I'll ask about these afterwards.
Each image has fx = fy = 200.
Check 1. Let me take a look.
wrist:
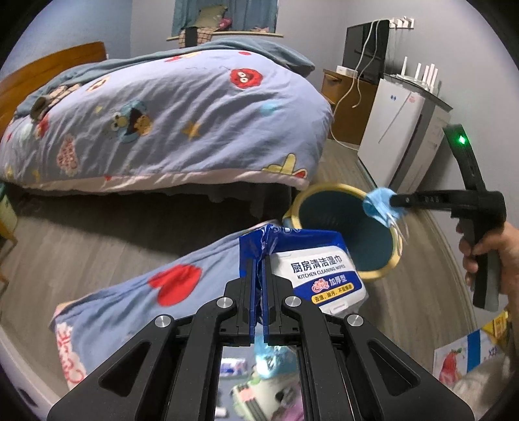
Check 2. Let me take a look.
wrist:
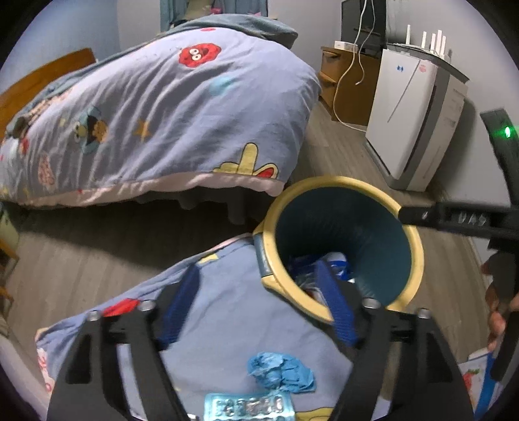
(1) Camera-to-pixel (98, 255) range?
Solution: Approx. 52.6 cm
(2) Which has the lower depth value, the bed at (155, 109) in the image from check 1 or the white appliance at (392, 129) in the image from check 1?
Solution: The bed
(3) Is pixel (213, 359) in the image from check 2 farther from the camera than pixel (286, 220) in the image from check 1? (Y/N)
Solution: N
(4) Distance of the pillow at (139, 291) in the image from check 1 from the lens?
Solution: Approx. 26.1 cm
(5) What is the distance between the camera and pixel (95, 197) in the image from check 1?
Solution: Approx. 72.4 cm
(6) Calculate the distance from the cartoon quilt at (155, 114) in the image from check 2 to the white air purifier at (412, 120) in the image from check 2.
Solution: Approx. 78.8 cm
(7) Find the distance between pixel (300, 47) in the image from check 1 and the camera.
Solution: Approx. 192.7 cm
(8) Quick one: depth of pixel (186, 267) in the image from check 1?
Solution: Approx. 30.9 cm
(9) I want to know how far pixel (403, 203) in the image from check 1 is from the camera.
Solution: Approx. 22.6 cm
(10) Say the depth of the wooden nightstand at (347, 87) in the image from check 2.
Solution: Approx. 94.2 cm
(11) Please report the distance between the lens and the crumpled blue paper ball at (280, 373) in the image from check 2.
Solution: Approx. 15.9 cm
